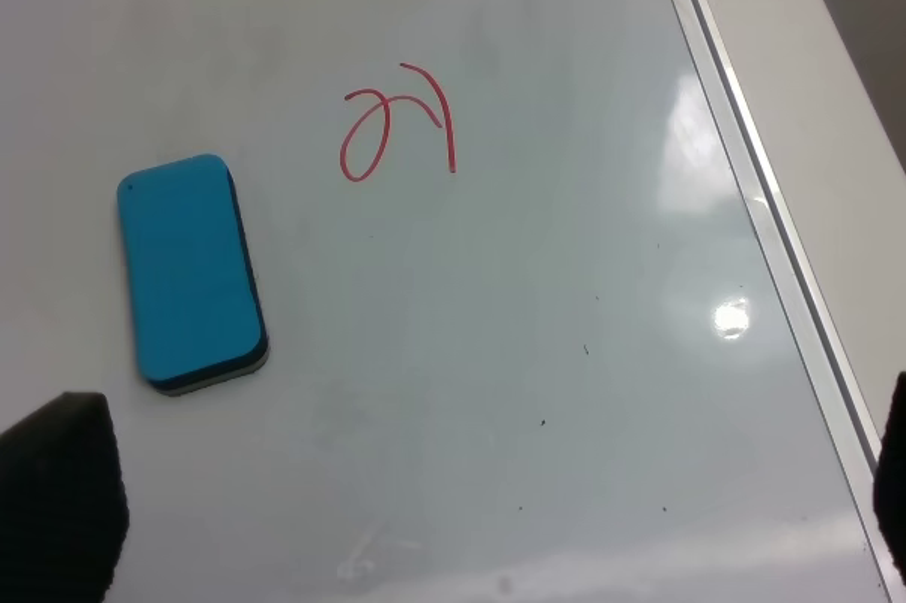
If one sentence says the eraser is not left of centre and another says the eraser is not right of centre, which sentence is correct, the first or the second?
The second
If the photo is trimmed a little at a time from the bottom, which of the notes or the eraser gets cut off first?
The eraser
Poking the eraser so it moves away from the image's vertical centre line: right or left side?
Right
